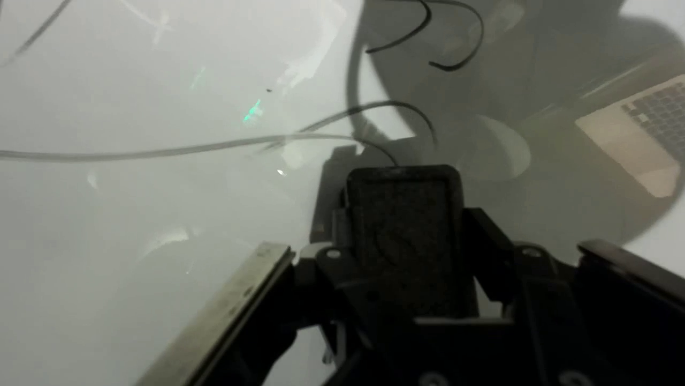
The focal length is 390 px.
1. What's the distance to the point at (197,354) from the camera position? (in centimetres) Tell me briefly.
The point at (197,354) lies at roughly 8.3 cm from the camera.
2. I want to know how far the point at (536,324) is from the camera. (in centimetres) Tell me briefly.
The z-distance from the camera to the point at (536,324) is 8.7 cm.
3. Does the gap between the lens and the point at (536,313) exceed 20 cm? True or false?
false
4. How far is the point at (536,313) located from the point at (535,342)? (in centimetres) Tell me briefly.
Measured point to point, the point at (536,313) and the point at (535,342) are 1.2 cm apart.
